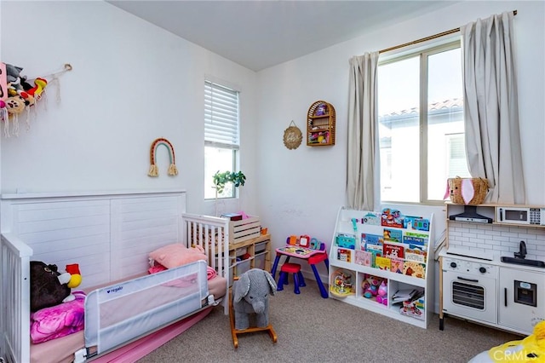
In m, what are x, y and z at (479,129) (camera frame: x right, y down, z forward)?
(1.66, -0.42, 2.12)

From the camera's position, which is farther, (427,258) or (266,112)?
(266,112)

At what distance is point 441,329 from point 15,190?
3310 millimetres

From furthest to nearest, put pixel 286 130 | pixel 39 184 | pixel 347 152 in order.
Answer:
1. pixel 286 130
2. pixel 347 152
3. pixel 39 184

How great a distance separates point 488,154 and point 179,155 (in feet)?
9.26

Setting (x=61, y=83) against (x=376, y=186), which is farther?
(x=376, y=186)

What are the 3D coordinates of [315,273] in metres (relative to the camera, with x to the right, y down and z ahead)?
(0.45, 0.96, 2.74)

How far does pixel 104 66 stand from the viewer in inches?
88.9

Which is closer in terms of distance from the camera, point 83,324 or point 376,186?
point 83,324

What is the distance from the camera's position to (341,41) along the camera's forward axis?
116 inches

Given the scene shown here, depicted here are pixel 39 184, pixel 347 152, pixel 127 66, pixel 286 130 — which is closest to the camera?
pixel 39 184

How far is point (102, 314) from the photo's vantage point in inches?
60.6

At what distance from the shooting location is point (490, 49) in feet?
6.82

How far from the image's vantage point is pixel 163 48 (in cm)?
268

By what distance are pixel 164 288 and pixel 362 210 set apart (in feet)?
6.55

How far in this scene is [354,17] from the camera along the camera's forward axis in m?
2.50

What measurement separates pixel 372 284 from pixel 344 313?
42 cm

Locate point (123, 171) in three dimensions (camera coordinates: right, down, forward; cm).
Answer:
(-135, -9, 238)

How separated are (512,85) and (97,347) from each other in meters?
3.36

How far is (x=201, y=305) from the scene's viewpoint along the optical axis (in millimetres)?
2037

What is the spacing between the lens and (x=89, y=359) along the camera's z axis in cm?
149

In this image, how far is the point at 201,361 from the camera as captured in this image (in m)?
1.73

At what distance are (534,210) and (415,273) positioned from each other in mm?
946
